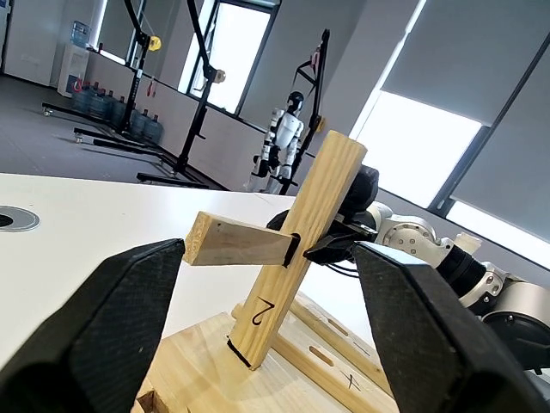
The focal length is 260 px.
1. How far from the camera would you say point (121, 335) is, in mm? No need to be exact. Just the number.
62
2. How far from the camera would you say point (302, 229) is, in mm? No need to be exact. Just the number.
216
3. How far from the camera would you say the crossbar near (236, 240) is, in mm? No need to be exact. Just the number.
143
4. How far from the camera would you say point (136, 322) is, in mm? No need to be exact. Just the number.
67
